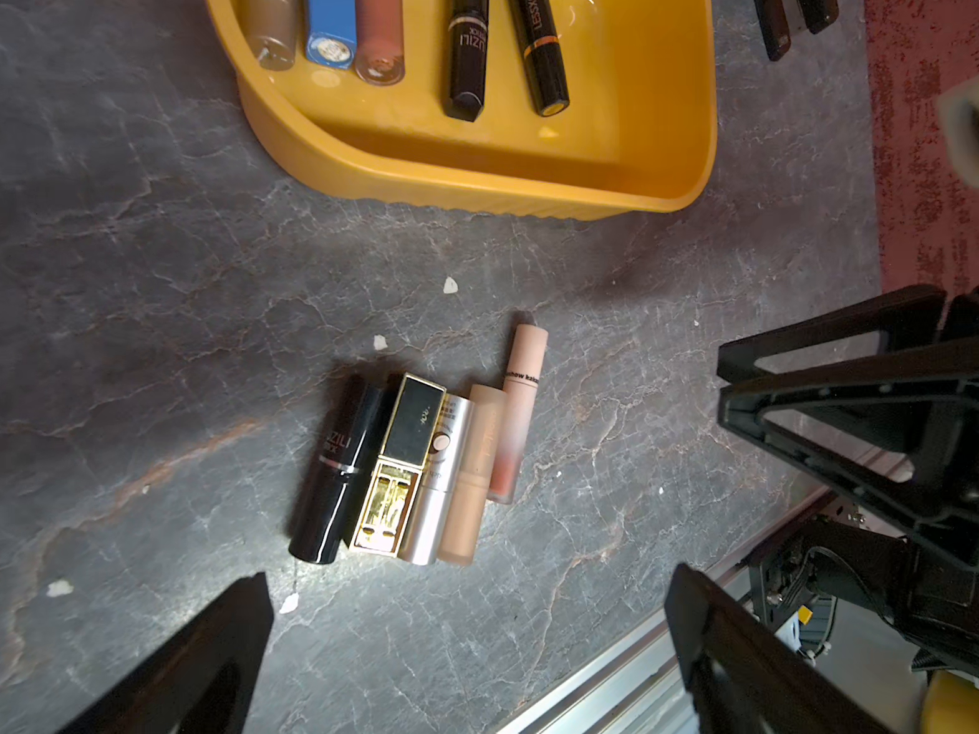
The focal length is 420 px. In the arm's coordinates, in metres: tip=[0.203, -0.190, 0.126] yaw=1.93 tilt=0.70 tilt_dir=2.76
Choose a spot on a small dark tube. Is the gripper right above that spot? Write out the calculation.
Small dark tube: pixel (355, 433)
Spot straight below the gripper: (355, 487)
Offset right in the picture ≈ 0.000 m
Offset up in the picture ≈ 0.022 m
Picture right, in the arm's axes = (cos(yaw), sin(yaw)) = (cos(1.93), sin(1.93)) = (-0.352, 0.936)
Picture up, in the arm's axes = (-sin(yaw), cos(yaw)) = (-0.936, -0.352)
Move = offset right * picture right + offset up * picture up = 0.000 * (-0.352, 0.936) + 0.022 * (-0.936, -0.352) = (-0.021, -0.008) m
New position = tip + move = (0.203, -0.190) + (-0.021, -0.008) = (0.182, -0.198) m
Distance to move = sqrt((-0.021)^2 + (-0.008)^2) = 0.022 m
Lined up (within 0.02 m)? 0.022 >= 0.02, so no
